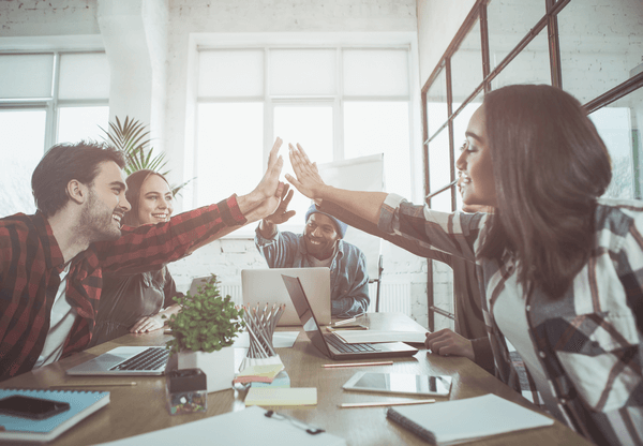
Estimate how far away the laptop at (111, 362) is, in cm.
99.1
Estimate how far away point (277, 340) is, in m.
1.327
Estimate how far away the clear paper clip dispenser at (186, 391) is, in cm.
68.5
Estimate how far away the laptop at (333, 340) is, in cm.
112.6
